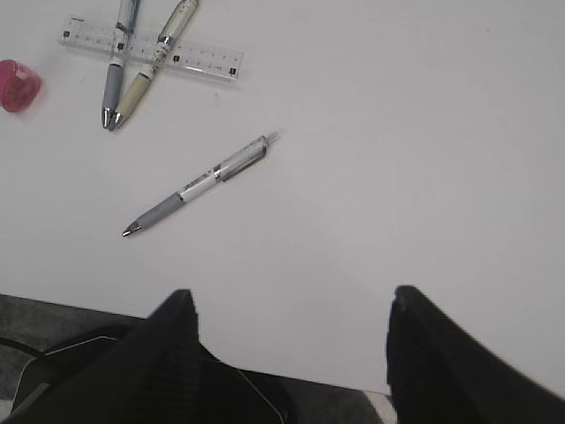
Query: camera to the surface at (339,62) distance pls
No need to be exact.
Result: 42 centimeters
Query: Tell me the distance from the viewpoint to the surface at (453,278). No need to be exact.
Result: 38 centimeters
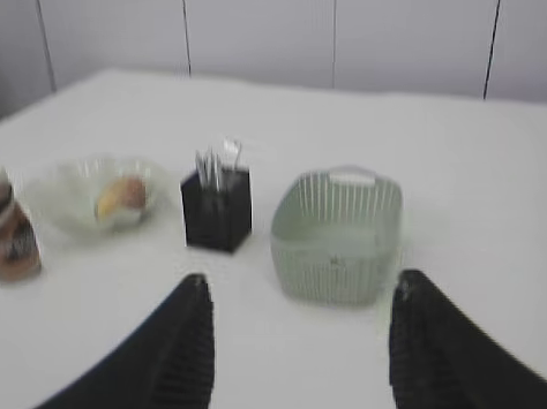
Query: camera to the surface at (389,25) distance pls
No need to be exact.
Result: 134 centimeters
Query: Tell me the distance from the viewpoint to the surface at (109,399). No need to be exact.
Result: 8 centimeters
